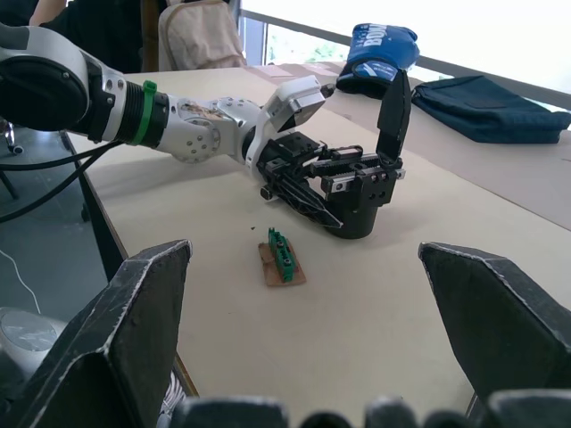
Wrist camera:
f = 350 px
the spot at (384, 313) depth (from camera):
25.2 centimeters.
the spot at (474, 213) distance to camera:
37.7 centimeters.
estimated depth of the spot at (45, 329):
33.4 centimeters.
